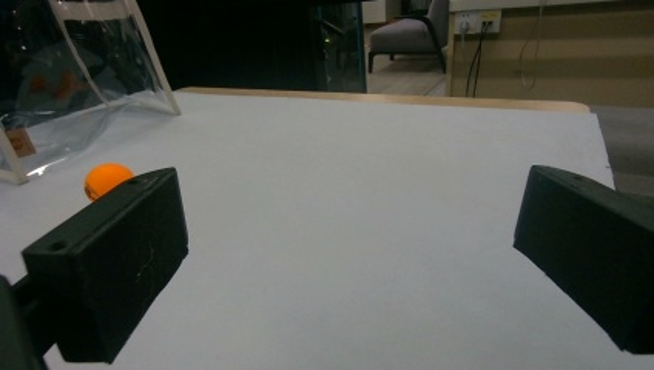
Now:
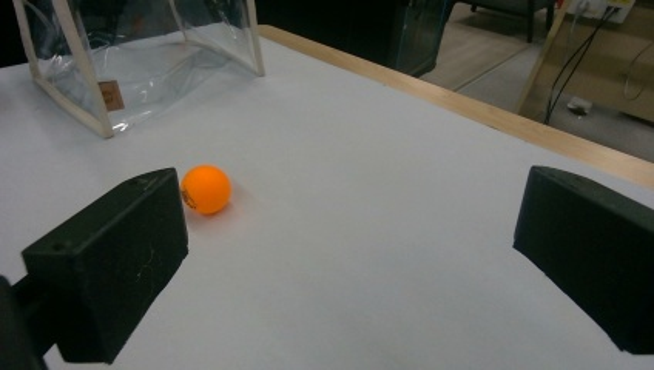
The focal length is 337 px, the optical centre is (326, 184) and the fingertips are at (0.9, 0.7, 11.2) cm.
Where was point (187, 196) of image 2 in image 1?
[93, 192]
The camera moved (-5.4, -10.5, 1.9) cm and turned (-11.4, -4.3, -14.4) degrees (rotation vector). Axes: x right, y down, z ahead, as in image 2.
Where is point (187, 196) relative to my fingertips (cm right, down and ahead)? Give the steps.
Match in image 1: (93, 192)
Lens distortion: small
Corrected for the turn = (93, 192) rotated by (11.4, 4.3, 14.4) degrees = (135, 71)
Parallax in y = 71 − 196 = -125 px
Pixels from centre = 71 − 184 = -113 px
Depth = (focal length × move down − pixels from centre × move ahead) / parallax = (337 × (-10.5) − (-113) × 1.9) / (-125) = (-3538.5 − (-214.7)) / (-125) = -3323.8 / (-125) = 26.6 cm
Right of the camera = (x − centre x) × depth / focal length = (187 − 326) × 26.6 / 337 = -11.0 cm
Down from the camera = (y − centre y) × depth / focal length = (196 − 184) × 26.6 / 337 = 0.9 cm
Offset = (right, down, depth) − fingertips = (-11.0, 0.9, 26.6) − (0.9, 0.7, 11.2) = (-11.9, 0.2, 15.4) cm
Between the fingers? no
